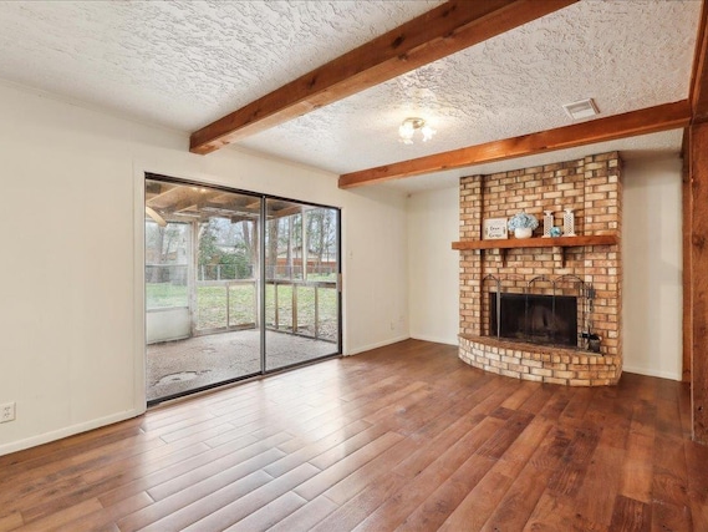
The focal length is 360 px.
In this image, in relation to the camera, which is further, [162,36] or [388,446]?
[388,446]

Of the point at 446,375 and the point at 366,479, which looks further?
the point at 446,375

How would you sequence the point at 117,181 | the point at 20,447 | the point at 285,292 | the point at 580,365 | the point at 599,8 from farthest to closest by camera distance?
the point at 285,292
the point at 580,365
the point at 117,181
the point at 20,447
the point at 599,8

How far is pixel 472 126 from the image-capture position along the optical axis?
10.2 feet

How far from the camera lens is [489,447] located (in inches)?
94.5

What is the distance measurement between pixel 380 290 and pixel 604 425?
3232 millimetres

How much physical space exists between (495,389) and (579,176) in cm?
258

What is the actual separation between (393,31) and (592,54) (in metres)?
1.16

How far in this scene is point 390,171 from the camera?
4.36m

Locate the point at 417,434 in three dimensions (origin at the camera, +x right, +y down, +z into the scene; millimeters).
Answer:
(467, 1226, 2614)

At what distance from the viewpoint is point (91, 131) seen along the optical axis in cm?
279

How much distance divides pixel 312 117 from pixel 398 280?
3343mm

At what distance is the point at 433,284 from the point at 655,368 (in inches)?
113

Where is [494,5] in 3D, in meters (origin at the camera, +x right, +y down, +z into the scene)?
(0.59, -1.08, 1.48)

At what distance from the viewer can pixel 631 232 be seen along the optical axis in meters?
3.97

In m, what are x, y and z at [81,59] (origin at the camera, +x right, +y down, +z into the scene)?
(-1.59, -1.20, 2.15)

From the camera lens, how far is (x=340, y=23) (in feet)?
5.91

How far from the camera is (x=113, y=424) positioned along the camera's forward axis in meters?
2.87

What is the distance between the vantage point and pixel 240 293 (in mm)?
4015

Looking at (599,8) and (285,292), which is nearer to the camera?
(599,8)

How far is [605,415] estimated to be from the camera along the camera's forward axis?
2.86 m

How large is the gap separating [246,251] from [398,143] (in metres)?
1.99

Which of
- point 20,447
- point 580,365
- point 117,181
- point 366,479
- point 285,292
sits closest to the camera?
point 366,479
